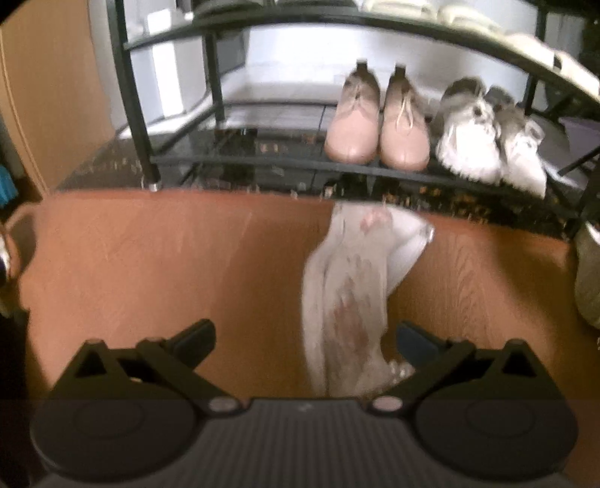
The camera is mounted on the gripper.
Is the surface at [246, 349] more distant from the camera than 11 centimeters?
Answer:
Yes
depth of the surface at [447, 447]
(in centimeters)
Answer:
3.8 centimeters
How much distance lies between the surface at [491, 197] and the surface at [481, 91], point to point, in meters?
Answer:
1.167 meters
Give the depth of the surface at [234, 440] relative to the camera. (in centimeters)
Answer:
4.4 centimeters
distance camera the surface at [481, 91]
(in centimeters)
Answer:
107.7 centimeters
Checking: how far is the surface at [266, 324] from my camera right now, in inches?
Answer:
10.2 inches
